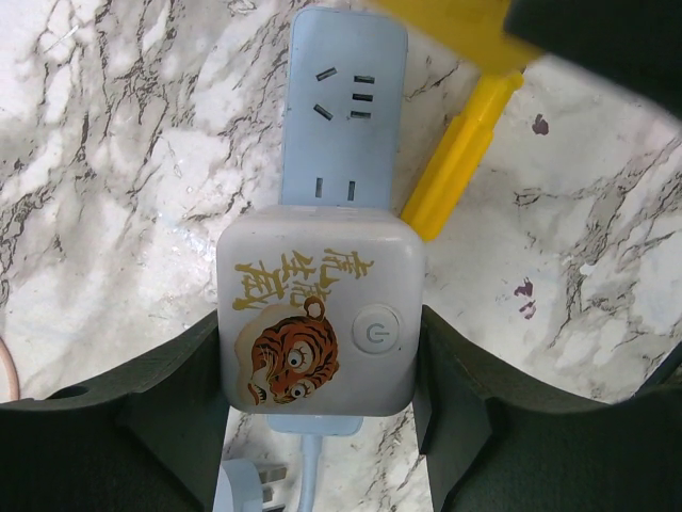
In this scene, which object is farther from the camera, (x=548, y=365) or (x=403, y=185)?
(x=548, y=365)

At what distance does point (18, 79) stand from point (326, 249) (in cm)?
16.0

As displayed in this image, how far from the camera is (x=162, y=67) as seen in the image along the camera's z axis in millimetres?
174

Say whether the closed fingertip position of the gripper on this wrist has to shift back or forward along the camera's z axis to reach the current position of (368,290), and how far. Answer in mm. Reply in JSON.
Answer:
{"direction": "back", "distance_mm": 37}

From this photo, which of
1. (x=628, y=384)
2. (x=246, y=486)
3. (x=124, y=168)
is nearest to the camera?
(x=124, y=168)

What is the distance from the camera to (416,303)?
0.116 meters

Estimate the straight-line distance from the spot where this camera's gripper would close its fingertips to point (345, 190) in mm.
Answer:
53

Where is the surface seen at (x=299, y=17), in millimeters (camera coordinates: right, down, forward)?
(-17, -93, 158)

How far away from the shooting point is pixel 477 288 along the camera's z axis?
0.208m

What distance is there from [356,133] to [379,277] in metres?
0.077

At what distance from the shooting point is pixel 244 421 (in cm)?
21.2

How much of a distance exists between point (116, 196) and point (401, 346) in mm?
144

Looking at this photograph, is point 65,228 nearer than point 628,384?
Yes

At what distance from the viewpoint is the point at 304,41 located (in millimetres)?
160

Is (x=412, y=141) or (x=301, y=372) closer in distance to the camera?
(x=301, y=372)

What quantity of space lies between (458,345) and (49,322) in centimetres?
18.8

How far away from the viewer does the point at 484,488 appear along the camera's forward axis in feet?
0.240

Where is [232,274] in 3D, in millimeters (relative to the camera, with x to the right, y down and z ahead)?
(-30, 4, 111)

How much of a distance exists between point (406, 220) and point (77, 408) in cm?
15.0

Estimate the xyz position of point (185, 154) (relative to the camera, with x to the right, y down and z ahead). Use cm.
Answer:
(-6.9, -4.7, 18.2)

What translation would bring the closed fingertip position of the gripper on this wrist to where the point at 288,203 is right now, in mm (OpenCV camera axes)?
(-16, -42, 22)

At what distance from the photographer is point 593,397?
0.227m

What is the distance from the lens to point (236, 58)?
17.5 cm

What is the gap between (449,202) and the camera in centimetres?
18.2

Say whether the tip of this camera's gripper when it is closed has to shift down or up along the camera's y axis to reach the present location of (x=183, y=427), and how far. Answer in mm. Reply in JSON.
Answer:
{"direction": "down", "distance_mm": 19}

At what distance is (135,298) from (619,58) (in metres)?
0.197

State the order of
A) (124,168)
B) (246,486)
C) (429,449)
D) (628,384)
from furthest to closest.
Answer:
(628,384) > (246,486) > (124,168) > (429,449)
